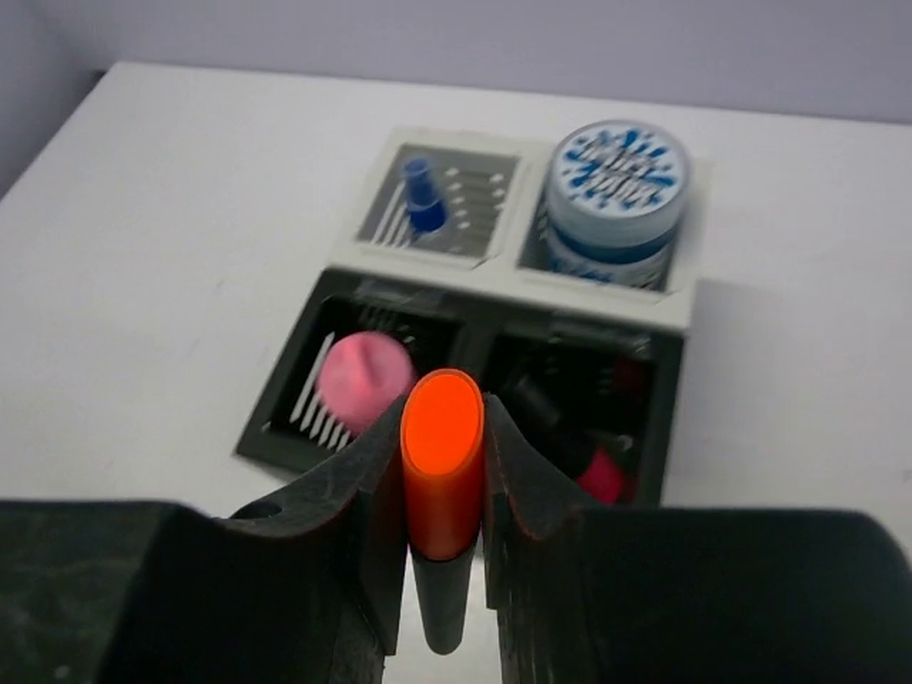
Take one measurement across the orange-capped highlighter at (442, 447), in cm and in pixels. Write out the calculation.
Physical span ≈ 4.3 cm
Edge pixels: (442, 369), (442, 560)
Span in pixels = 560 - 369 = 191 px
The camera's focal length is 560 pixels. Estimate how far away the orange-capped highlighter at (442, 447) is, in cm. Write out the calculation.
Depth = focal length * physical span / span in pixels = 560 * 4.3 / 191 = 12.6 cm
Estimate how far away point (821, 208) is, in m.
0.425
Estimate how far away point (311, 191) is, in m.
0.509
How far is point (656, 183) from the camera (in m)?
0.250
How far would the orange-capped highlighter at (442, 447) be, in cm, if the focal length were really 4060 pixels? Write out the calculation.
Depth = focal length * physical span / span in pixels = 4060 * 4.3 / 191 = 91.4 cm
